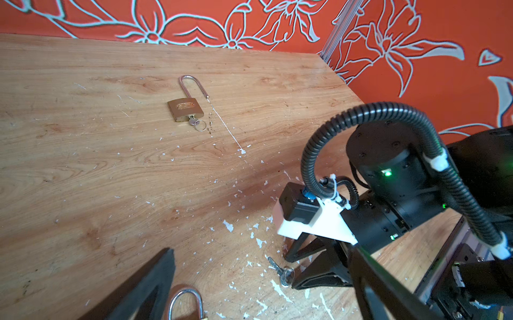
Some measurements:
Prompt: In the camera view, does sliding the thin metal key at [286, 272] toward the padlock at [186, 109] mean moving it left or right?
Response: left

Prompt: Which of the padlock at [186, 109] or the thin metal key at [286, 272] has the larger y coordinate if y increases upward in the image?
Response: the padlock

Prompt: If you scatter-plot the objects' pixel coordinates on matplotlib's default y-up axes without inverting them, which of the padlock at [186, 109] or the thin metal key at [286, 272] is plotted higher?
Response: the thin metal key

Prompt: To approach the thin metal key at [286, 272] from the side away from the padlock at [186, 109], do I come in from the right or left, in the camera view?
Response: right

